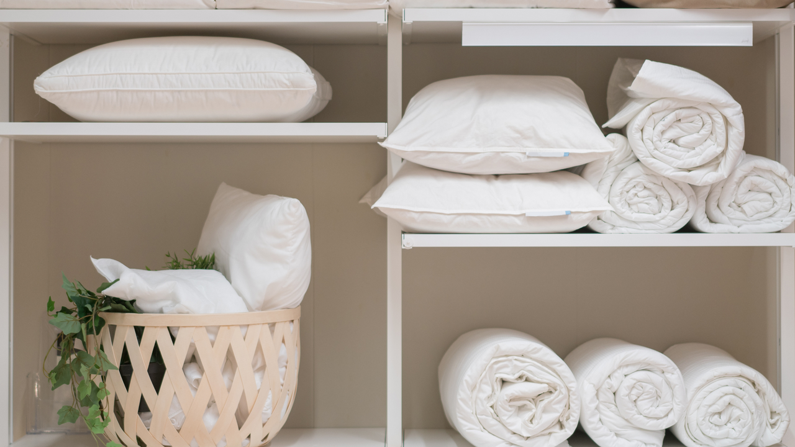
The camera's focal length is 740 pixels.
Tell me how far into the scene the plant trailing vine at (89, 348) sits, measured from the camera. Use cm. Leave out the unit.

156.8

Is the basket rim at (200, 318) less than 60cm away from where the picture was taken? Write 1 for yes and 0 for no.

0

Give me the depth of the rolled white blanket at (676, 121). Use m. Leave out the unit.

1.628

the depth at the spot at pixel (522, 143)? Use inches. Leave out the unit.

62.0

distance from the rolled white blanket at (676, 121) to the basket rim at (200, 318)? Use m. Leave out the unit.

1.100

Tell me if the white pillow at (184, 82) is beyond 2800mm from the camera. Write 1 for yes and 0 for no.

0

